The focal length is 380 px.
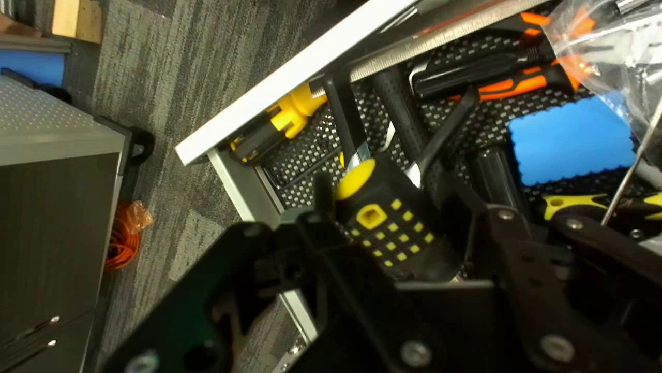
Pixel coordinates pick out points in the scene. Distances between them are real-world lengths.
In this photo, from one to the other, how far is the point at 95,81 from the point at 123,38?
212 millimetres

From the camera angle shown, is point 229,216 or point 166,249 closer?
point 229,216

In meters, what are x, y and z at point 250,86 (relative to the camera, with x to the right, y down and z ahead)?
(-0.272, -0.308, 1.219)

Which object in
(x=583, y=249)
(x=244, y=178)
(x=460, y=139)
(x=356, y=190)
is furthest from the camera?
(x=244, y=178)

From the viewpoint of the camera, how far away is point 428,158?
0.263 metres

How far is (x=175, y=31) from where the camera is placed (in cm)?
127.0

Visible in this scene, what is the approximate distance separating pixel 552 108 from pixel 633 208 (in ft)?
0.267

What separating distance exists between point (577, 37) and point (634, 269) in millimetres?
186

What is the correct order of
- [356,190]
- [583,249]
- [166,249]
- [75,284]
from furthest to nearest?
[166,249], [75,284], [356,190], [583,249]

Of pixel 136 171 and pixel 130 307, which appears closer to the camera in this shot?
pixel 136 171

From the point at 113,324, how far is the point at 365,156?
6.019 feet

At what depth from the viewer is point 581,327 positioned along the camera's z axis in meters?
0.075

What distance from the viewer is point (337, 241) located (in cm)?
11.1

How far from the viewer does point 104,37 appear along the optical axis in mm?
1368

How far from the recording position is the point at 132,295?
62.91 inches

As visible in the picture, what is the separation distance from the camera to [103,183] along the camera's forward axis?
123.1 cm

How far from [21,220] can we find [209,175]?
1.730 feet

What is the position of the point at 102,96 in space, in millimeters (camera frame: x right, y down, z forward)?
(-876, -324, 1427)

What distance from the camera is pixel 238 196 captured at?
327 millimetres

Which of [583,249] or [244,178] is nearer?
[583,249]

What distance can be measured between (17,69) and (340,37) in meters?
1.618

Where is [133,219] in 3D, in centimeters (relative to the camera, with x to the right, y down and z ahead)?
(-79.5, 14.6, 149.6)

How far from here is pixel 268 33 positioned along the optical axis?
116.6 centimetres
